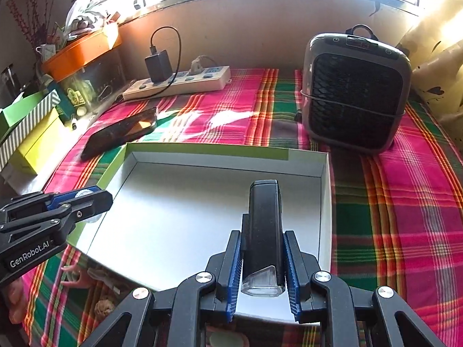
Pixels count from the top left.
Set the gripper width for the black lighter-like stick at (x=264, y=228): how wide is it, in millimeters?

22 mm

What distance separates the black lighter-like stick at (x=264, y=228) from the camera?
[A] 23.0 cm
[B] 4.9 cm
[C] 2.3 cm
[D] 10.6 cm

[D] 10.6 cm

